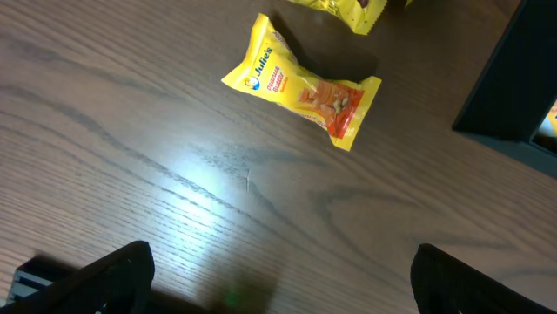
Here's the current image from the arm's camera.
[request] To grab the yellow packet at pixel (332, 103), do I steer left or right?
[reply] right
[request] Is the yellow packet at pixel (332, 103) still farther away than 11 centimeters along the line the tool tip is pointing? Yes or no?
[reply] yes
